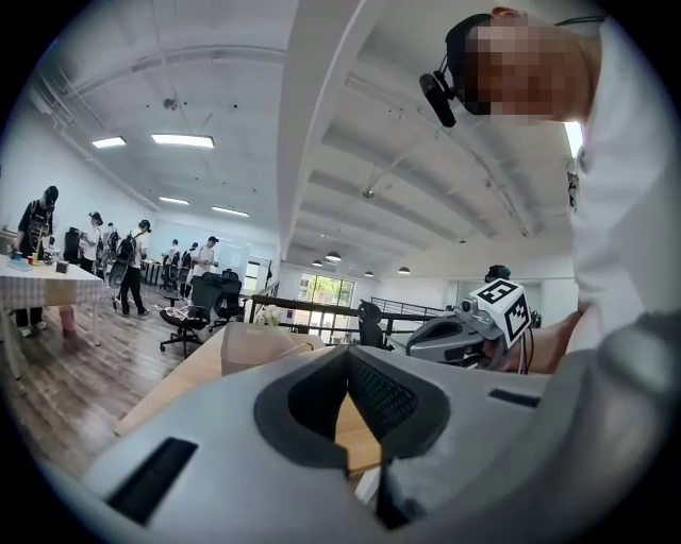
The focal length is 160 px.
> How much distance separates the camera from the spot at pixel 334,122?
Its depth is about 203 centimeters.
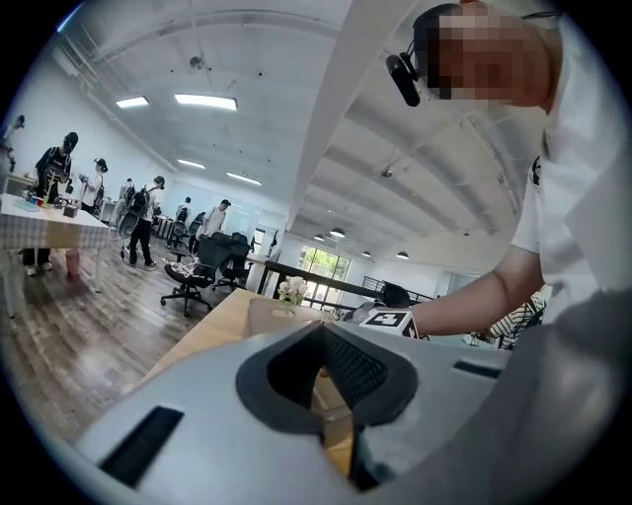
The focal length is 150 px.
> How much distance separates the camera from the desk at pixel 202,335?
Its depth is about 43 centimeters.
